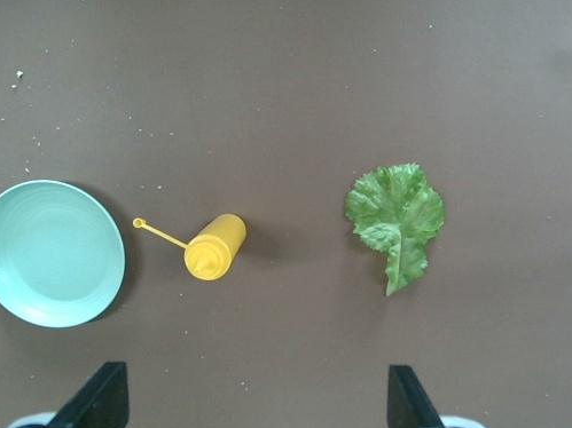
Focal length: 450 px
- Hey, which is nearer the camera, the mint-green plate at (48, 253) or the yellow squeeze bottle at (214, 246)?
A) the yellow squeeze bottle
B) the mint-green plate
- A)
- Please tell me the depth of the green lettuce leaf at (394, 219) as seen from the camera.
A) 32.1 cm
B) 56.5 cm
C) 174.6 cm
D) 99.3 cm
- B)
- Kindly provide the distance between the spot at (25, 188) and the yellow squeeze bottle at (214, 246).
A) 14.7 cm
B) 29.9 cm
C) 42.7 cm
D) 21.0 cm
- B)
